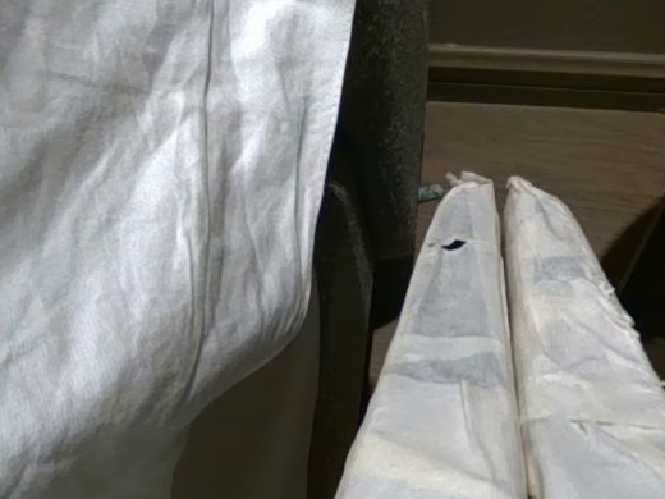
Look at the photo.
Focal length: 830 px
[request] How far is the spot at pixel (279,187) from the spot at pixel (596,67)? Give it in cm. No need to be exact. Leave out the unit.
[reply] 69
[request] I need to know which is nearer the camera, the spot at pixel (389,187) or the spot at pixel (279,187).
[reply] spot at pixel (279,187)
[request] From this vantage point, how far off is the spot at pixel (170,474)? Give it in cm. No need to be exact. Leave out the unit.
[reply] 23
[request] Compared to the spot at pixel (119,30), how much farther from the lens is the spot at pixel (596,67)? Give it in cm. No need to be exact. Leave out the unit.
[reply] 63
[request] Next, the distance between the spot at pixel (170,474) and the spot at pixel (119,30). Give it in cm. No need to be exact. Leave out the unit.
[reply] 11
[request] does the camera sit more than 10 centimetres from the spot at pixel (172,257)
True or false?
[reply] True
